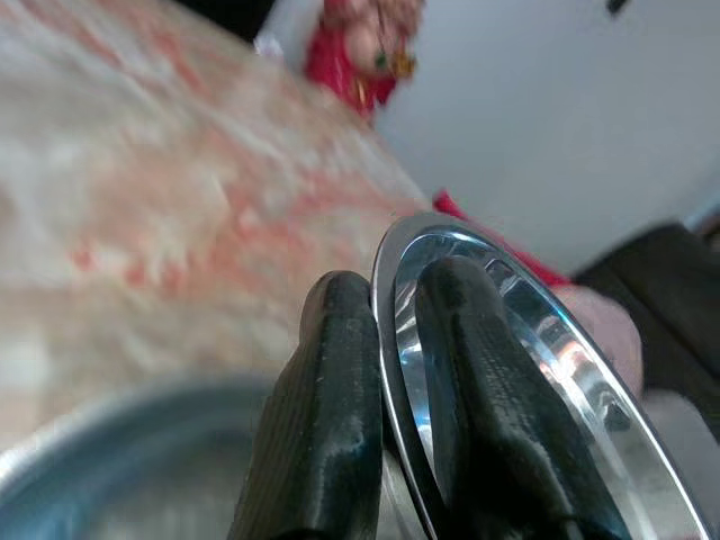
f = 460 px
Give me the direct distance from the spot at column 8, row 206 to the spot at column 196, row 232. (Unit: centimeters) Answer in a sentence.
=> The distance of the spot at column 8, row 206 from the spot at column 196, row 232 is about 9.5 centimetres.
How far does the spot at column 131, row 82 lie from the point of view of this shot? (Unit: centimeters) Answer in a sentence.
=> In this image, the depth of the spot at column 131, row 82 is roughly 38.5 centimetres.
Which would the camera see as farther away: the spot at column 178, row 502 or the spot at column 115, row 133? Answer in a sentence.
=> For the spot at column 178, row 502 versus the spot at column 115, row 133, the deeper object is the spot at column 115, row 133.
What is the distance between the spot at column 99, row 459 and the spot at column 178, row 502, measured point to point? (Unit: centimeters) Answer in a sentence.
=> A string stretched from the spot at column 99, row 459 to the spot at column 178, row 502 would measure 2.8 centimetres.
